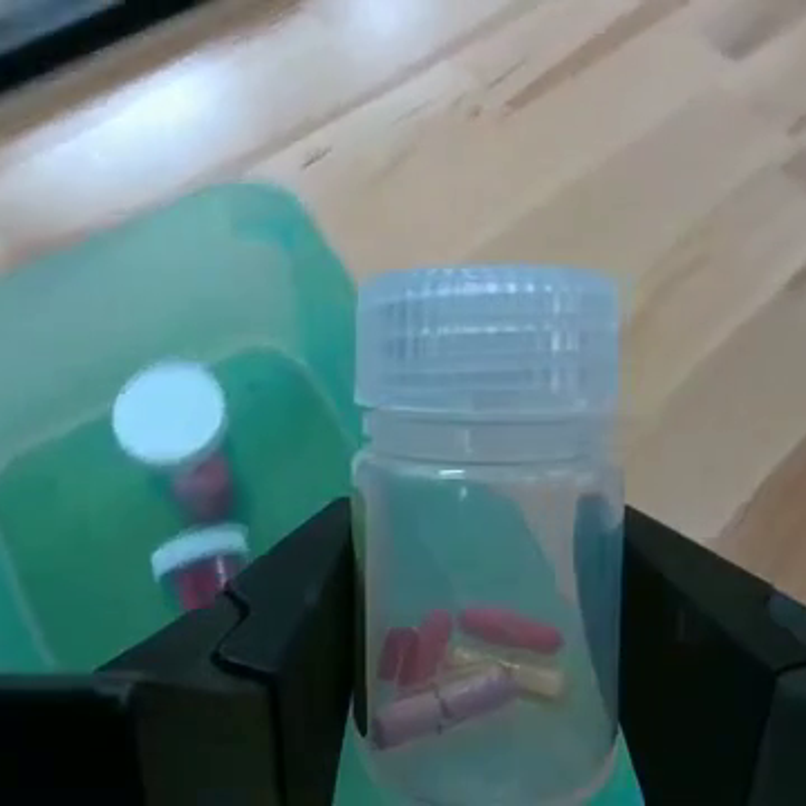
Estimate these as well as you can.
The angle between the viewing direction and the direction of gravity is 27°.
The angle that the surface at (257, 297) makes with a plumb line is 89°.
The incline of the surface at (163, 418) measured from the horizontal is 4°.
